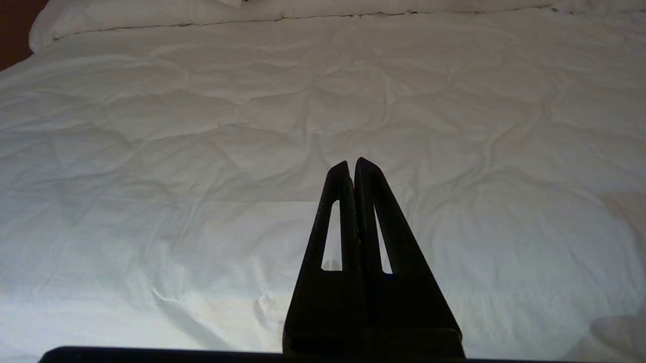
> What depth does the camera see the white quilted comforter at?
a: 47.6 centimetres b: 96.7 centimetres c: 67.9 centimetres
a
